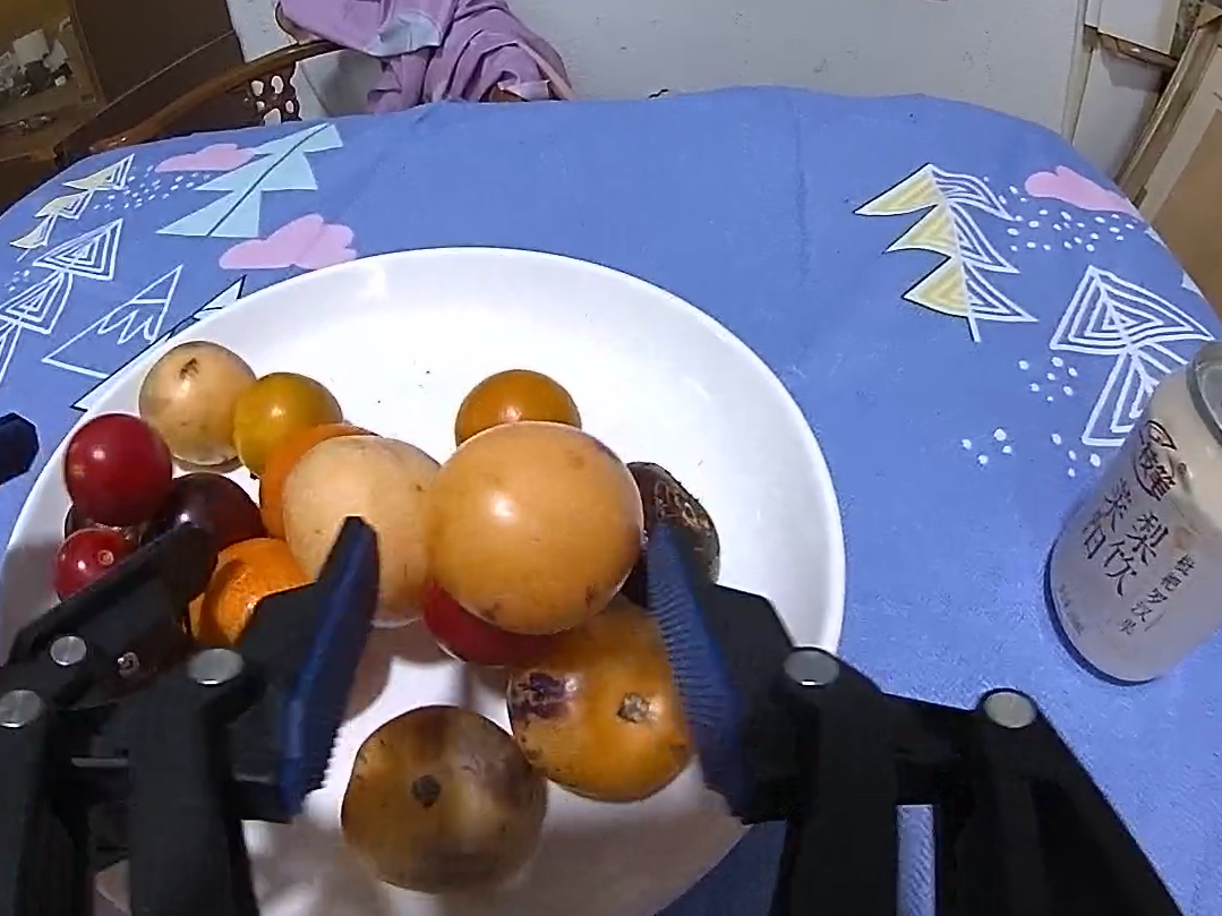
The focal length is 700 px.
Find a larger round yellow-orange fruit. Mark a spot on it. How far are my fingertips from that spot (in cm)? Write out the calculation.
Where the fingertips would meet: pixel (523, 551), depth ≈ 12.9 cm
Larger round yellow-orange fruit: pixel (535, 507), depth ≈ 11.0 cm
Ahead = object depth − fingertip depth = 11.0 − 12.9 = -1.9 cm
Right of the fingertips ≈ 0.2 cm
Down from the fingertips ≈ -1.3 cm
Total distance = √(ahead² + right² + down²) = √((-1.9)² + 0.2² + (-1.3)²) = 2.3 cm
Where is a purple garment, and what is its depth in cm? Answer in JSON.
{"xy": [441, 32], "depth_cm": 90.3}
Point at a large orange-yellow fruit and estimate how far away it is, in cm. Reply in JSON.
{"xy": [441, 804], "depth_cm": 12.1}
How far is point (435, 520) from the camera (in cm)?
12.0
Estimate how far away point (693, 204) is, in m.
0.345
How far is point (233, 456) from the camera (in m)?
0.236
